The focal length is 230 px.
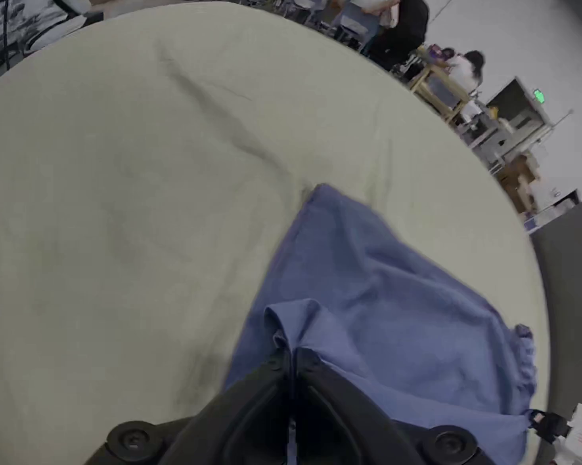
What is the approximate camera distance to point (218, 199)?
0.532 ft

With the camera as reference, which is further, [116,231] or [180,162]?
[180,162]

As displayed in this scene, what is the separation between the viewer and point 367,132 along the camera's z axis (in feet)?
1.019

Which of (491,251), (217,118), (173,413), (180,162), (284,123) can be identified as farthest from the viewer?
(491,251)

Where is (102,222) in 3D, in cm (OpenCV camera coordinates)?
(-12.9, -1.0, 12.1)

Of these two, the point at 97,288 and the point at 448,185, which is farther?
the point at 448,185

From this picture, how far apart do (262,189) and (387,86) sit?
66.5 centimetres

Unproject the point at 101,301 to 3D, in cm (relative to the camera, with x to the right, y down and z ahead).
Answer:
(-11.5, 3.8, 10.1)

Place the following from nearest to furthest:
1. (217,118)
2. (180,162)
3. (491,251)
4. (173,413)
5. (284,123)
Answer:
1. (173,413)
2. (180,162)
3. (217,118)
4. (284,123)
5. (491,251)

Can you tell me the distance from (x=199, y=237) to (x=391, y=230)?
0.571 ft

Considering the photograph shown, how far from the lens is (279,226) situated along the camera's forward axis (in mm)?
172

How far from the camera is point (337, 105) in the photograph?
32.0 centimetres

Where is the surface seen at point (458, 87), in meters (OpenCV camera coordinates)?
(1.589, -1.463, 1.501)

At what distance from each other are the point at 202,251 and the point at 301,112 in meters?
0.218

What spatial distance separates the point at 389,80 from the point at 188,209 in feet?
2.796

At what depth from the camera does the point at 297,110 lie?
26.2 cm

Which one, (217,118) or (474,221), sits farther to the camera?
(474,221)

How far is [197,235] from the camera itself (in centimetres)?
14.3

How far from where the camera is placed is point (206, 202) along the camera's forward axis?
157mm

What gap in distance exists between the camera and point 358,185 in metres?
0.233

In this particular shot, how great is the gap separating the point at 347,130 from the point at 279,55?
0.792 ft

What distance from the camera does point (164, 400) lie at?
0.296 feet

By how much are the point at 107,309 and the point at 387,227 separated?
0.239 meters
